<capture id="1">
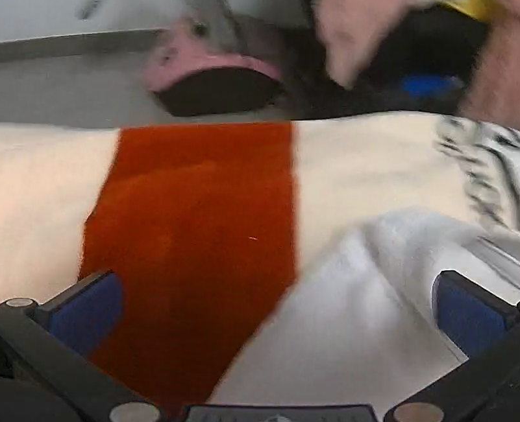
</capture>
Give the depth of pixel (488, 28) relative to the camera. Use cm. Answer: 62.0
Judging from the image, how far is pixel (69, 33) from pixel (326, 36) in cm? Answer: 83.6
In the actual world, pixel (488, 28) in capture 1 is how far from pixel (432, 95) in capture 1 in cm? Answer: 14.2
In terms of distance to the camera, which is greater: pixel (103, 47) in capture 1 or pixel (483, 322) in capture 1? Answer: pixel (103, 47) in capture 1
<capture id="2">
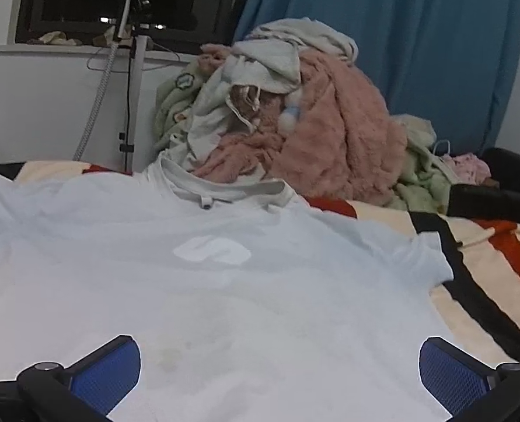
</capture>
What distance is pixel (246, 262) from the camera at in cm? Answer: 54.5
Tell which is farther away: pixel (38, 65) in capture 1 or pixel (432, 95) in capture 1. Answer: pixel (38, 65) in capture 1
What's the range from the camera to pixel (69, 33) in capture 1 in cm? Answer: 118.4
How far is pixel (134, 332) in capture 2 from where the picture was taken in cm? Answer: 38.2
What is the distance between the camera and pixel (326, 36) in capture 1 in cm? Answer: 67.2
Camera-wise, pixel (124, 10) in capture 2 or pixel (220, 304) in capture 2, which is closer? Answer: pixel (220, 304) in capture 2
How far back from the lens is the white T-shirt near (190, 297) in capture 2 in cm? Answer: 45.4
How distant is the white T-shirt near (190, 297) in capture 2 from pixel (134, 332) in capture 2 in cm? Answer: 8.6
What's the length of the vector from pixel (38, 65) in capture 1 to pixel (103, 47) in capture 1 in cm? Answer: 21.1
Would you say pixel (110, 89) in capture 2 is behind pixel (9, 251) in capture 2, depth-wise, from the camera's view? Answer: Yes
